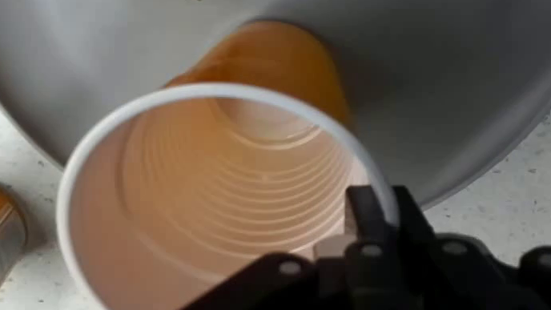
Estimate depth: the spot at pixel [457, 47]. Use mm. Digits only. 251
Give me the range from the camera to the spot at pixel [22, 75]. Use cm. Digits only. 25.1
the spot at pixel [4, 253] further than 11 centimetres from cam yes
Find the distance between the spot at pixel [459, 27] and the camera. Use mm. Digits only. 248
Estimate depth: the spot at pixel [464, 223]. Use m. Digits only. 0.296
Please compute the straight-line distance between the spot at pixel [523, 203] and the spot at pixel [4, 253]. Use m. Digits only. 0.250
